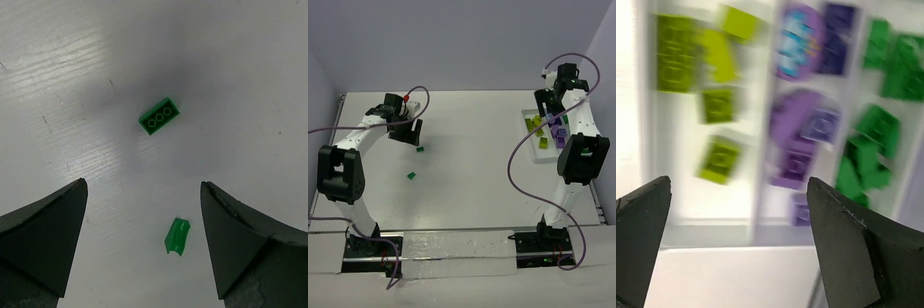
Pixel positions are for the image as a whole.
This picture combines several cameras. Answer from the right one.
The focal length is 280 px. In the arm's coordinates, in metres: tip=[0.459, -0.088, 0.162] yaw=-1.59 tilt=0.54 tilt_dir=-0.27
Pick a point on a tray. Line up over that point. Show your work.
Tray: at (721, 234)
Where the gripper would land: (723, 121)
Offset right in the image ≈ -0.008 m
Offset up in the image ≈ -0.129 m
Image right, in the arm's axes = (cos(yaw), sin(yaw)) = (cos(-1.59), sin(-1.59)) = (-0.019, -1.000)
Image up, in the arm's axes = (-sin(yaw), cos(yaw)) = (1.000, -0.019)
Move = offset right · image right + offset up · image up = -0.008 · (-0.019, -1.000) + (-0.129) · (1.000, -0.019) = (-0.129, 0.010) m
Target = tip + move = (0.459, -0.088) + (-0.129, 0.010) = (0.330, -0.078) m
Distance to move = √((-0.129)² + 0.010²) = 0.129 m
Lined up before the move (within 0.02 m)? 0.129 ≥ 0.02, so no
